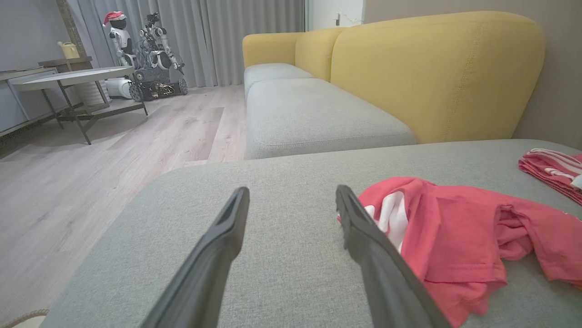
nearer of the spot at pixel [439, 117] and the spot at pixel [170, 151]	The spot at pixel [439, 117]
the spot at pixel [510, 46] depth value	58 centimeters
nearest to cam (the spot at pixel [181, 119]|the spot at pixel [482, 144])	The spot at pixel [482, 144]
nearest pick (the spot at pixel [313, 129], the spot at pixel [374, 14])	The spot at pixel [313, 129]
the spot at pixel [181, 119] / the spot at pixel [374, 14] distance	181 centimeters
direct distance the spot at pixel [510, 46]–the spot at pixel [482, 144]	31 centimeters
